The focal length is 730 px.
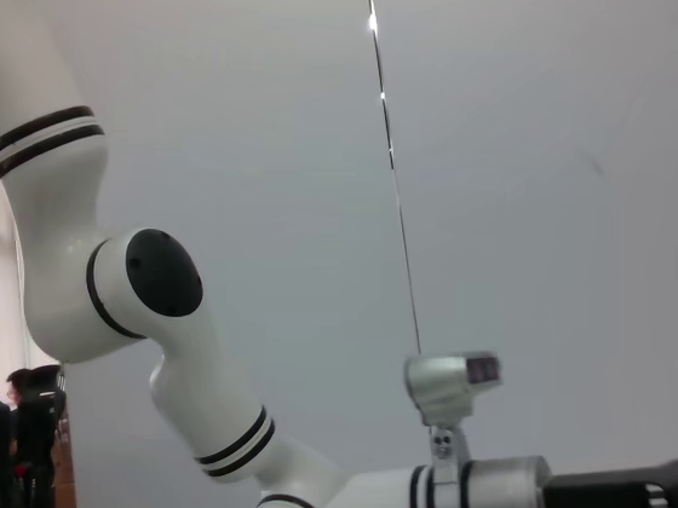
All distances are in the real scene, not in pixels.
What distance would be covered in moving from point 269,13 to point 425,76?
19.6cm

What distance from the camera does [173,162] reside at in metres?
0.838

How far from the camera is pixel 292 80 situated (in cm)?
85.4

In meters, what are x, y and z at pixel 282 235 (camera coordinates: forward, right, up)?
(0.832, -0.064, 0.021)

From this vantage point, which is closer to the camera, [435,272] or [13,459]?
[435,272]

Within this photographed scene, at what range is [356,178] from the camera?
842mm

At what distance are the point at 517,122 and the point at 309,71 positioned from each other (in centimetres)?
24.9

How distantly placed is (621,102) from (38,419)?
365.6 centimetres

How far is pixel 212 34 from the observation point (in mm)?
858

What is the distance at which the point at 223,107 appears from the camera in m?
0.848

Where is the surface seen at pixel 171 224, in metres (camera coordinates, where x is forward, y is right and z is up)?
(0.830, -0.189, 0.033)

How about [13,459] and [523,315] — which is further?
[13,459]

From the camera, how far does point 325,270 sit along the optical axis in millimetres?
829

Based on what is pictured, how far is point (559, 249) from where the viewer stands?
0.838m

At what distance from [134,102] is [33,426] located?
11.223ft

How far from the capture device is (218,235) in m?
0.830

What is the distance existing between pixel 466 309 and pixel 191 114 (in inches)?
15.13

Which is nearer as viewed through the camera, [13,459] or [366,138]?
[366,138]

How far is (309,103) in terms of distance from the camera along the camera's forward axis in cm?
85.1

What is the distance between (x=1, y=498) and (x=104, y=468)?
3321 millimetres

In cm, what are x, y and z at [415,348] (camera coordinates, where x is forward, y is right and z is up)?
(82.0, 8.6, -10.7)
